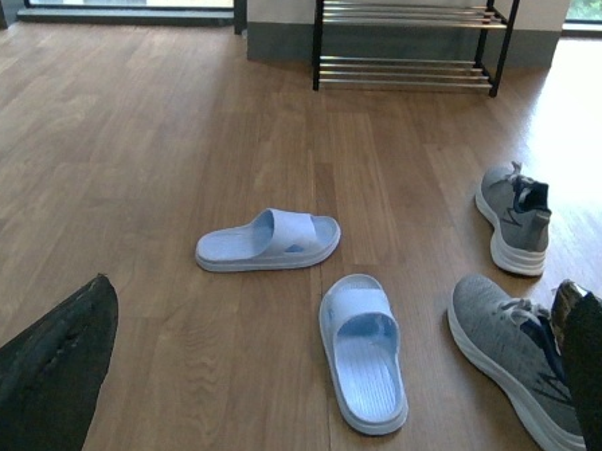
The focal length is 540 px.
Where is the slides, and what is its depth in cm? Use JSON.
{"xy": [363, 351], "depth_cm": 66.9}
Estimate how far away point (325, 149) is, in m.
1.156
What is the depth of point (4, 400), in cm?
6.9
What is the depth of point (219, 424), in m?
0.612
